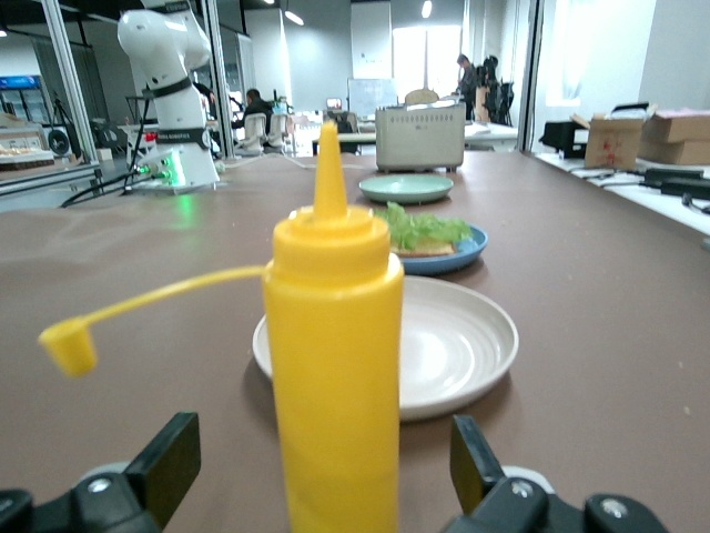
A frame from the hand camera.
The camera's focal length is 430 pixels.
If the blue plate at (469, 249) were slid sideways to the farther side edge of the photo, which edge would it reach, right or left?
Left

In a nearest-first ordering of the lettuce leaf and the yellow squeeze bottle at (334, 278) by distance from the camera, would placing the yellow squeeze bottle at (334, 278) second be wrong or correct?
Wrong

